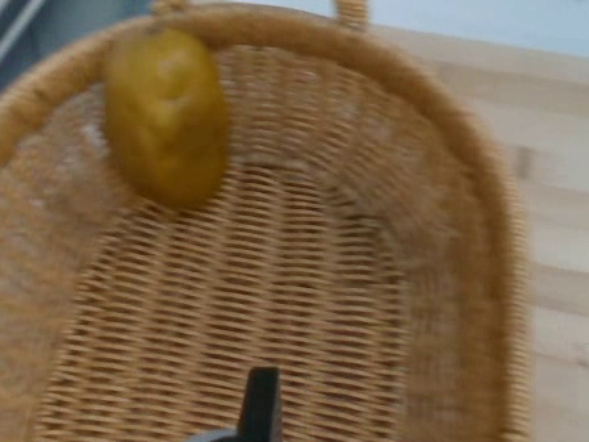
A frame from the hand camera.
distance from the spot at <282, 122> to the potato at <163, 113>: 0.088 m.
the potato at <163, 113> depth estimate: 0.368 m.
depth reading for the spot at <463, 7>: 0.521 m.
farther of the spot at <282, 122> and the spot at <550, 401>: The spot at <282, 122>.
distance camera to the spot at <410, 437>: 0.357 m.
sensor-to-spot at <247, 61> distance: 0.421 m.
